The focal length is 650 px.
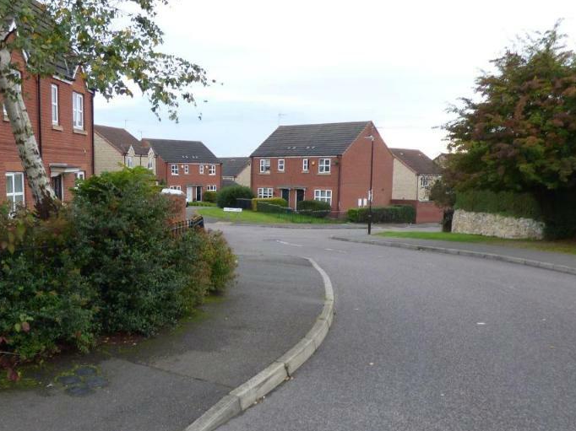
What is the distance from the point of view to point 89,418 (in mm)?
4820

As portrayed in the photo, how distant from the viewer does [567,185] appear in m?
23.8

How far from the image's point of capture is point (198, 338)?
7.30 meters

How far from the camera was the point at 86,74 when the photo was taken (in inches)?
330

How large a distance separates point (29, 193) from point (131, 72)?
11.8 meters

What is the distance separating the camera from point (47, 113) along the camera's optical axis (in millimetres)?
18808

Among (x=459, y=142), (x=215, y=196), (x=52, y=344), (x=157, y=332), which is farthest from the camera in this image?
(x=215, y=196)

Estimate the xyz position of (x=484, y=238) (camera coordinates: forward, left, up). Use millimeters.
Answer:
(27476, -7982, -985)

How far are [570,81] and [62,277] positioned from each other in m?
20.7

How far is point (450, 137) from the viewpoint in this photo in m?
25.6

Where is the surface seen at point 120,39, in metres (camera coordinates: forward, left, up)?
(8.09, 2.11, 2.21)

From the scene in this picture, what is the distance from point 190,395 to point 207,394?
15cm

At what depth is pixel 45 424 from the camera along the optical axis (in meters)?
4.66

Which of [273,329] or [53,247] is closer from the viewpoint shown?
[53,247]

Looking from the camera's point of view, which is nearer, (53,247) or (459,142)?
(53,247)

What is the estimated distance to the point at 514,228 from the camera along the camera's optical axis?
1134 inches

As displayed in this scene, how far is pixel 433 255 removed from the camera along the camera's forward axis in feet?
71.4

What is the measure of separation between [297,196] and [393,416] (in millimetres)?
59586

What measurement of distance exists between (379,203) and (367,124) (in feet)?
26.1

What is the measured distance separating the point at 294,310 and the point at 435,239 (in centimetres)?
1857

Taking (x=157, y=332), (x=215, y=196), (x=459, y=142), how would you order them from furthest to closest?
1. (x=215, y=196)
2. (x=459, y=142)
3. (x=157, y=332)

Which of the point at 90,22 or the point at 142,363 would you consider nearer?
the point at 142,363

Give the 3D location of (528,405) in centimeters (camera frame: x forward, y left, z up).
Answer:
(569, -205, -164)
